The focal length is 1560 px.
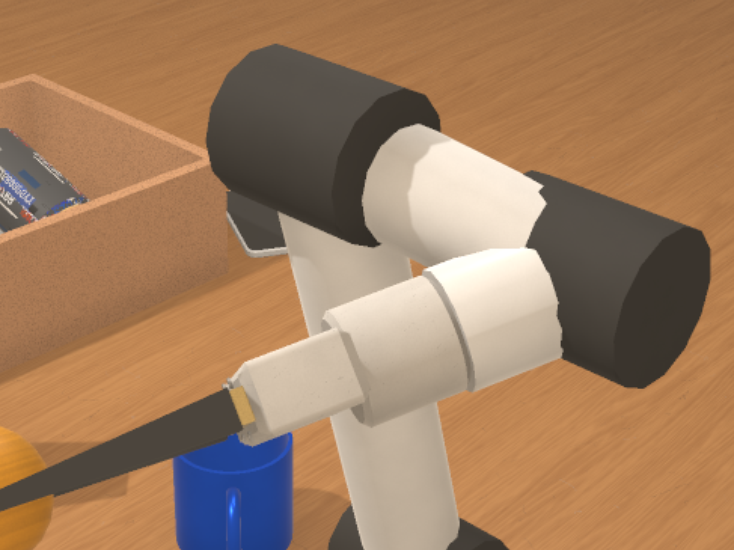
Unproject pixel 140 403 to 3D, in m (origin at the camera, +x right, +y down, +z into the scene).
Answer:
(-0.188, 0.106, 1.297)

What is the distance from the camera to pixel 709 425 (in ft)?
4.22

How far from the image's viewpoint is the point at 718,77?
198.8 cm

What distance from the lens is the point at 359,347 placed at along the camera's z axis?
2.201 feet

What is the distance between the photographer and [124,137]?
152.4 centimetres

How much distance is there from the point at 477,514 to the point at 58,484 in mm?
597

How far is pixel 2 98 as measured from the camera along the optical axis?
1589 mm

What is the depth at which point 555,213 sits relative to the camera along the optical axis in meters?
0.70

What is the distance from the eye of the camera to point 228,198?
5.341ft

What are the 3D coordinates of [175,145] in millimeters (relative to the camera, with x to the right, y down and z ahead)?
(-180, -122, 1469)

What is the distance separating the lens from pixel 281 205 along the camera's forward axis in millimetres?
738

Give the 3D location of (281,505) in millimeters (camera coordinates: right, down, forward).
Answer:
(-61, 163, 1105)

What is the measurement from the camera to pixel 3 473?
64.0 centimetres
